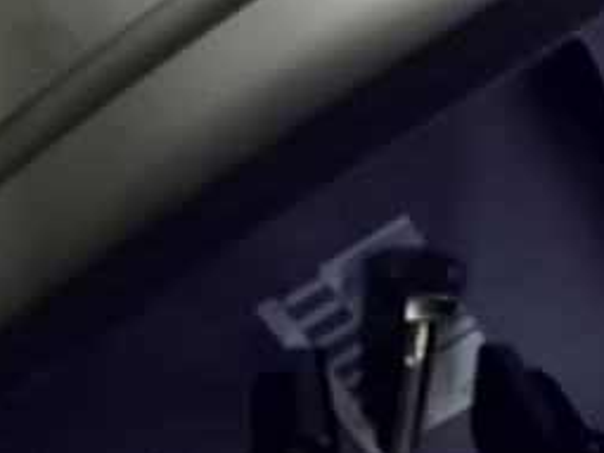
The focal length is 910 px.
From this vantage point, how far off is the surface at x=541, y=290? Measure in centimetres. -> 18.9 cm
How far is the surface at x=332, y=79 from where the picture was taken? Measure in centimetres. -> 17.1 cm
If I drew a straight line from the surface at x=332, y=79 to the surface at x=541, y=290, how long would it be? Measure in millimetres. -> 64 mm
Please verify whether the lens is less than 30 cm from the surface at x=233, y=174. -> yes
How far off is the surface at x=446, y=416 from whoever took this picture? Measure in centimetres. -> 20.0 cm
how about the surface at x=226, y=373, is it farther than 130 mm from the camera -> yes
